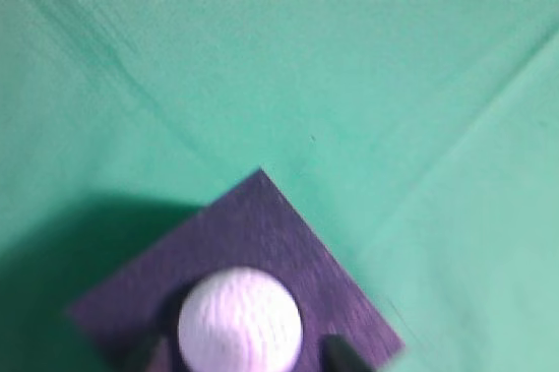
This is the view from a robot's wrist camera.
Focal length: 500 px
Q: how far to the ball from the fingertips
Tell me briefly.
A: Measured from the fingertips, the ball is 2.2cm away.
